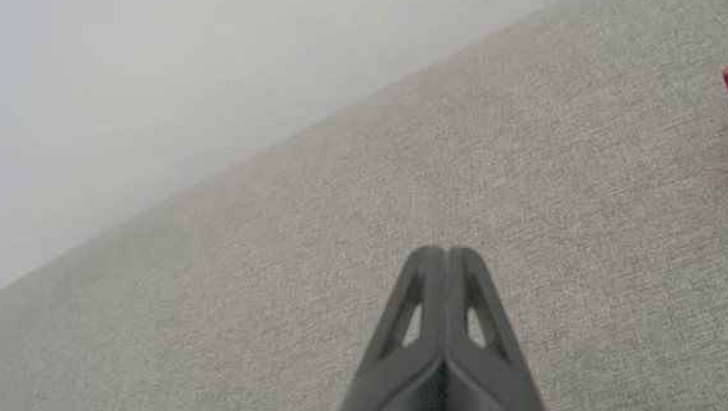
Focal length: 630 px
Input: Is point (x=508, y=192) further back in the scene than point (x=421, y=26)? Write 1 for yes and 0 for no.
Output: 0
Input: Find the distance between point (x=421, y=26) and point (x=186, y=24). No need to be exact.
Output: 239 millimetres
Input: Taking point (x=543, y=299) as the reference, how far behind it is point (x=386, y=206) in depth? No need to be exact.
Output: 89 millimetres
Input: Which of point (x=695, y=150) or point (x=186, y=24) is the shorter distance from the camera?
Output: point (x=695, y=150)
